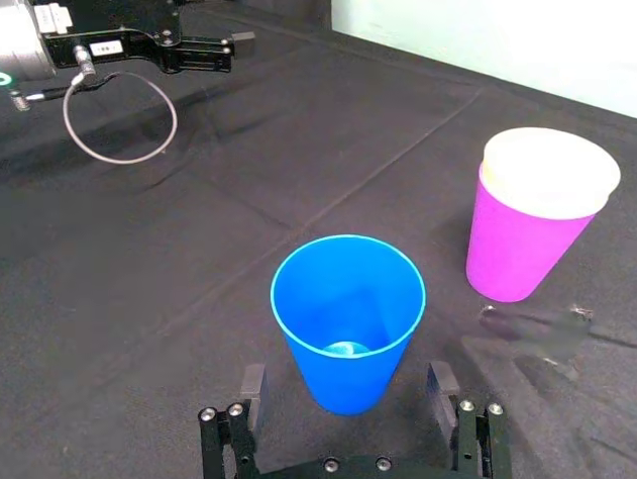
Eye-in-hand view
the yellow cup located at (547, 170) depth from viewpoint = 20.0 centimeters
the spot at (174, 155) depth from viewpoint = 39.5 centimeters
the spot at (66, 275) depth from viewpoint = 28.9 centimeters
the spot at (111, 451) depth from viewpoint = 20.2 centimeters
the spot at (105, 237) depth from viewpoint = 31.5 centimeters
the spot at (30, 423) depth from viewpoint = 21.5 centimeters
